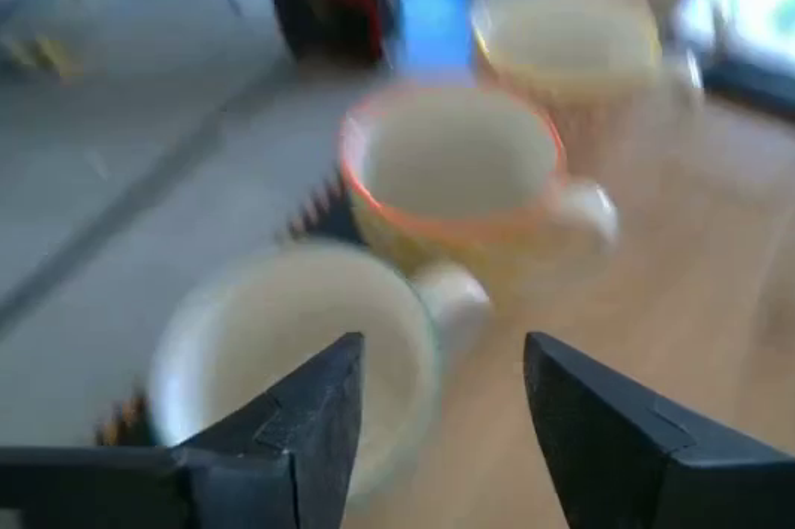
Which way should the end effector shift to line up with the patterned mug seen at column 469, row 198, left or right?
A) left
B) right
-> B
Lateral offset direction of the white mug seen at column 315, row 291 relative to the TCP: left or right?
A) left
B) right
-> A
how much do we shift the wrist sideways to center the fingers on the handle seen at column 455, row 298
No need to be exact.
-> 1 centimetre right
